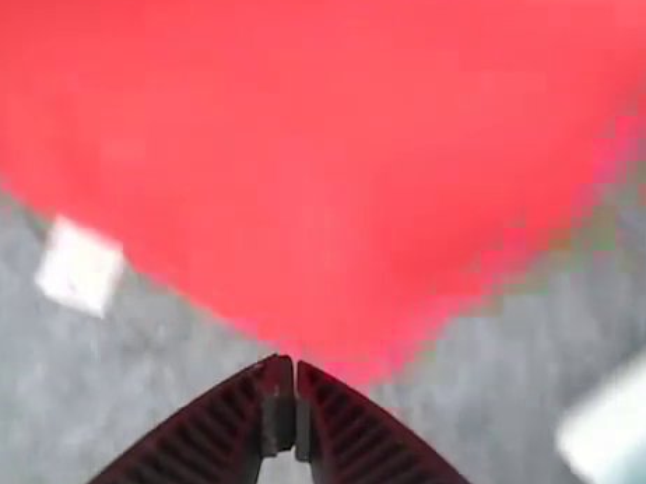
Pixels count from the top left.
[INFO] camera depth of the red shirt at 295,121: 0.166 meters
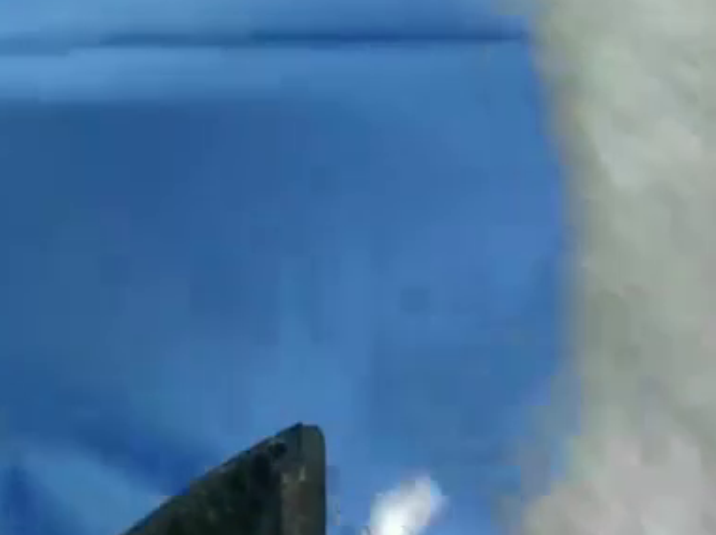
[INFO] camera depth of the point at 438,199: 0.169 meters
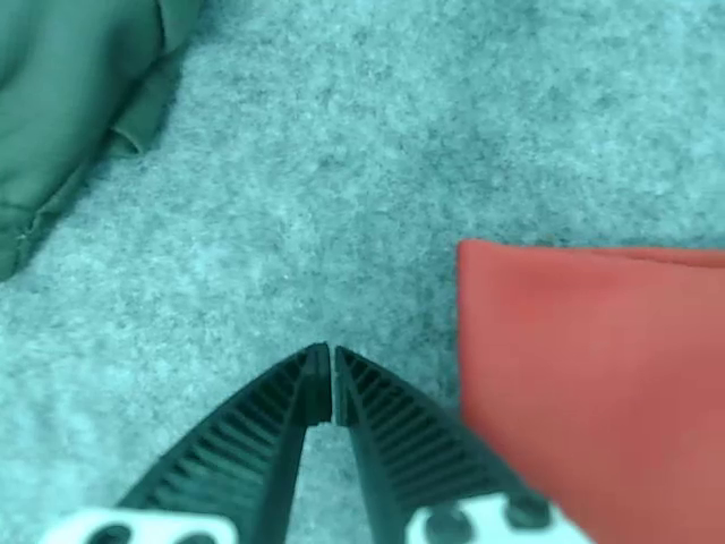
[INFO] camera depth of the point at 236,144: 0.138 meters
